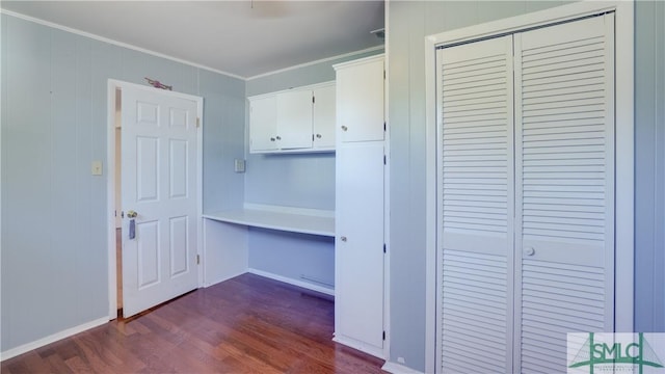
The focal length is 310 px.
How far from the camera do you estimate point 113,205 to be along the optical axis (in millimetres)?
2637

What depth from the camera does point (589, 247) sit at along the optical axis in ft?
4.72

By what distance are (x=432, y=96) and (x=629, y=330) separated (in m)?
1.44

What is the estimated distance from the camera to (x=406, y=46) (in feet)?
6.11

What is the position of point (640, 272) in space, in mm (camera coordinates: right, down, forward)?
(1350, 376, 1343)

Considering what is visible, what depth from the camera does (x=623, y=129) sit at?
1337mm

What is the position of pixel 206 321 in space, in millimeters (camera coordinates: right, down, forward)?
(-1087, 1158, 2639)

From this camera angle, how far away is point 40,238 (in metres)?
2.25

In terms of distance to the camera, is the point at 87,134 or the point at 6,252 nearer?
the point at 6,252

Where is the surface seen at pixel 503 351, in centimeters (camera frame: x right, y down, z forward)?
(92, 88, 164)

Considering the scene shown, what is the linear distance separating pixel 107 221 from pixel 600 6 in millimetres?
3523

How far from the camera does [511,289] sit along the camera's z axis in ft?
5.29

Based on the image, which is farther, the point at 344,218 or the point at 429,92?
the point at 344,218

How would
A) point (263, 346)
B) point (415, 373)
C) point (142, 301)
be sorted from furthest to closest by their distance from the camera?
1. point (142, 301)
2. point (263, 346)
3. point (415, 373)

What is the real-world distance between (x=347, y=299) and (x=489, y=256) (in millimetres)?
1047

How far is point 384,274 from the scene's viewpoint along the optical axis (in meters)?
2.05

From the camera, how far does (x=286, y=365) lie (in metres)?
2.05

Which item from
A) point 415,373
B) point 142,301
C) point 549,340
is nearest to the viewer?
point 549,340

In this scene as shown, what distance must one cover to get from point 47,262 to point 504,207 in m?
3.14

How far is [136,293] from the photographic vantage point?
2766 mm

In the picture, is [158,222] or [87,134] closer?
[87,134]

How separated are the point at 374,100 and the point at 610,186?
1334mm

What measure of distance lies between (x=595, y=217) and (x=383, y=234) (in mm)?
1090
